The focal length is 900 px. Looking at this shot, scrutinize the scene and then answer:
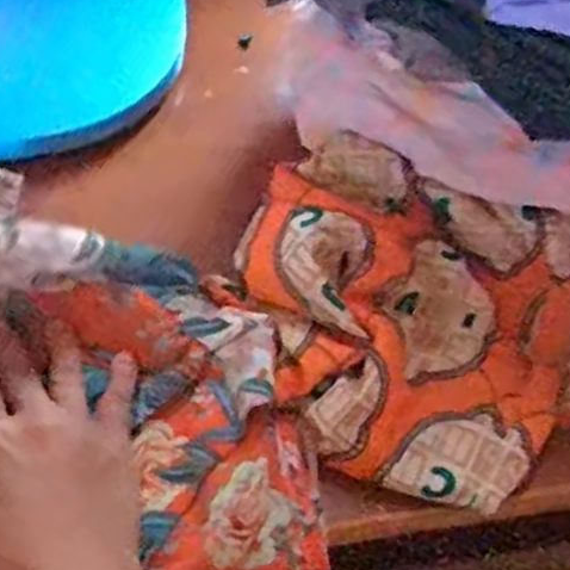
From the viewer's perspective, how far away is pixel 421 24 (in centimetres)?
48.1

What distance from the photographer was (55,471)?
0.379 m

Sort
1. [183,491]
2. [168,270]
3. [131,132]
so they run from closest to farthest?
1. [183,491]
2. [168,270]
3. [131,132]

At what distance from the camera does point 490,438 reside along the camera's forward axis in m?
0.445

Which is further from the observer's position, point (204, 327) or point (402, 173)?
point (402, 173)

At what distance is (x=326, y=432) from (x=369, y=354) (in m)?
0.042

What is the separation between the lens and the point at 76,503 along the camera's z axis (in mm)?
375

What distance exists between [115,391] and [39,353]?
0.046 meters

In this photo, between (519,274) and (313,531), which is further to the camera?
(519,274)

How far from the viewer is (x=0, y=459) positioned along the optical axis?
384 millimetres

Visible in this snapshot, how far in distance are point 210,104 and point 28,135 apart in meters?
0.121

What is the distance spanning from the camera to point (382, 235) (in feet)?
1.528

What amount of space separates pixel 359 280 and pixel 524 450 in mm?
114

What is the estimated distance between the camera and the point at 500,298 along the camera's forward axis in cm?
47.9

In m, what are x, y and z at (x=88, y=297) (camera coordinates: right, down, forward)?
(-0.101, 0.007, 0.457)

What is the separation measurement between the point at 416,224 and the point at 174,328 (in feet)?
0.455

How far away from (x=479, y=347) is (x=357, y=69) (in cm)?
16.9

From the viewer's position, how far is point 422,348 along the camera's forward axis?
0.459 metres

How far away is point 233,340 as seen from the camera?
17.49 inches

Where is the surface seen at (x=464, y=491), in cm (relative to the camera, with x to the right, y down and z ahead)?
(8.5, 9.9, 43.3)

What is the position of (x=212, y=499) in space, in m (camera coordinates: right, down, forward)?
(-0.034, 0.101, 0.415)

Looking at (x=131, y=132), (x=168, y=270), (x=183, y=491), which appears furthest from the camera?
(x=131, y=132)

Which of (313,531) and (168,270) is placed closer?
(313,531)
